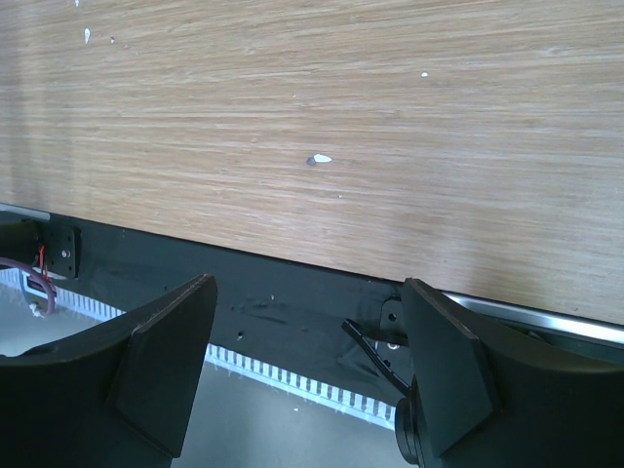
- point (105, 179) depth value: 46.2 cm
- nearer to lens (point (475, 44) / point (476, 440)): Point (476, 440)
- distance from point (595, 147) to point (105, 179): 48.6 cm
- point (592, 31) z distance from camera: 23.3 cm
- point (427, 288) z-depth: 12.2 cm
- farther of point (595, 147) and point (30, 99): Point (30, 99)
